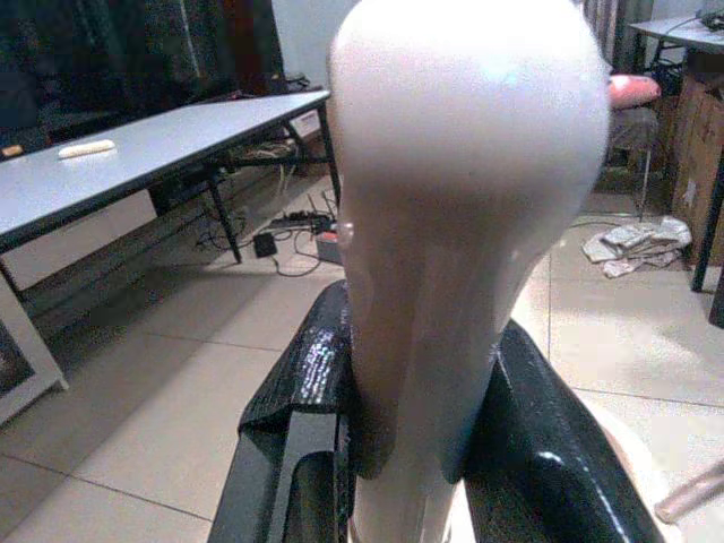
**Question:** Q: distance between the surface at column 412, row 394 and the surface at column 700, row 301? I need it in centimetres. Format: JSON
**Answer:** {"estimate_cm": 142}

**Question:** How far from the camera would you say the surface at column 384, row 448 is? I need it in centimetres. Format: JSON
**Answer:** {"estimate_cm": 7}

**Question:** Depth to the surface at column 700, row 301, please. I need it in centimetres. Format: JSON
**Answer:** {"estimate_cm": 118}

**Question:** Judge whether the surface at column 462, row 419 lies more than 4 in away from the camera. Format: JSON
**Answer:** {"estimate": false}

